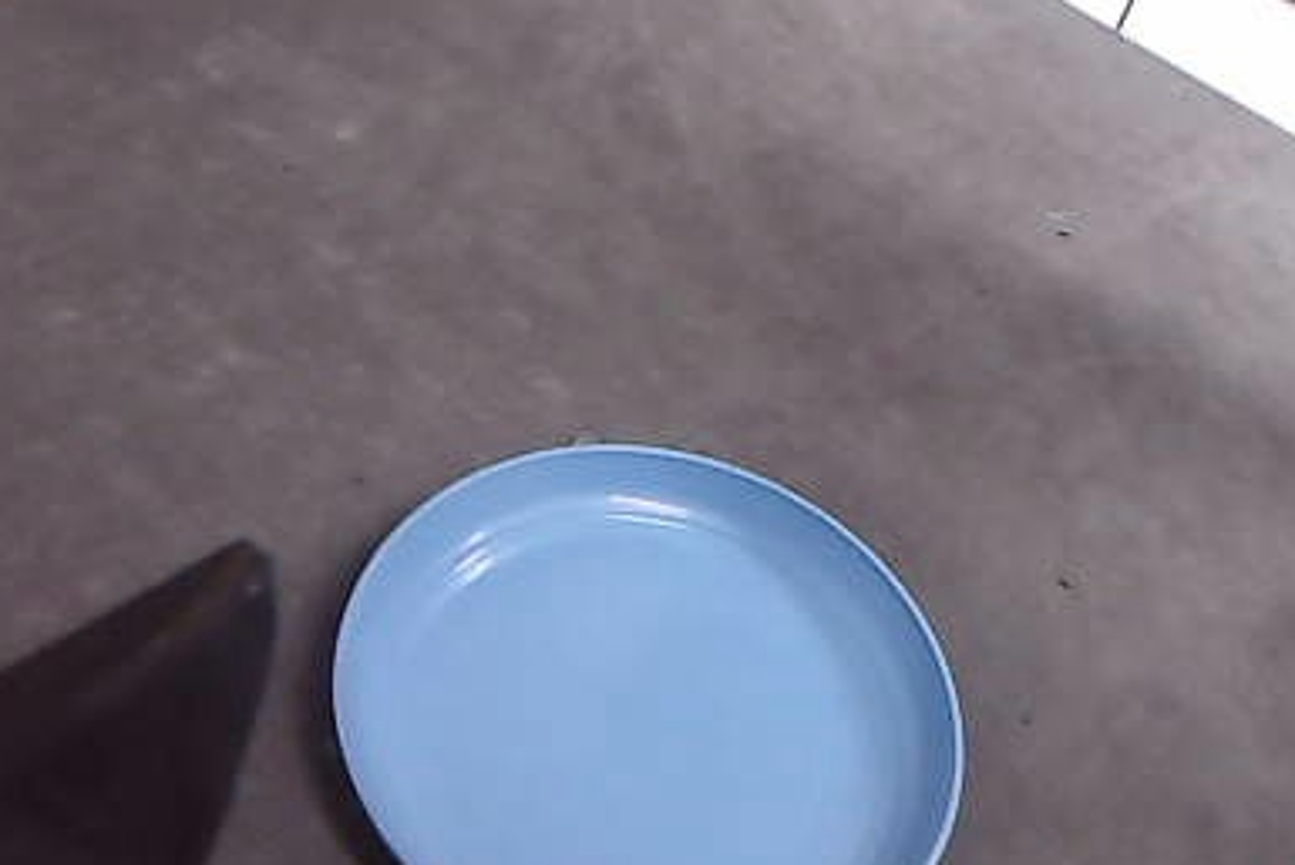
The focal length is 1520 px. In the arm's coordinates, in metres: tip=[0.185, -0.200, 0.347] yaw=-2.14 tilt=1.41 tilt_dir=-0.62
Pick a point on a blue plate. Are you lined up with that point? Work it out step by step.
Blue plate: at (647, 708)
Where the gripper would land if lowered vertically: below the picture
Error right in the picture: about 0.013 m
Error up in the picture: about 0.254 m
Picture right, in the arm's axes = (cos(yaw), sin(yaw)) = (cos(-2.14), sin(-2.14)) = (-0.539, -0.842)
Picture up, in the arm's axes = (-sin(yaw), cos(yaw)) = (0.842, -0.539)
Move = error right * picture right + error up * picture up = 0.013 * (-0.539, -0.842) + 0.254 * (0.842, -0.539) = (0.207, -0.148) m
Target = tip + move = (0.185, -0.200) + (0.207, -0.148) = (0.392, -0.348) m
Distance to move = sqrt(0.207^2 + (-0.148)^2) = 0.254 m
Lined up (within 0.02 m)? 0.254 >= 0.02, so no
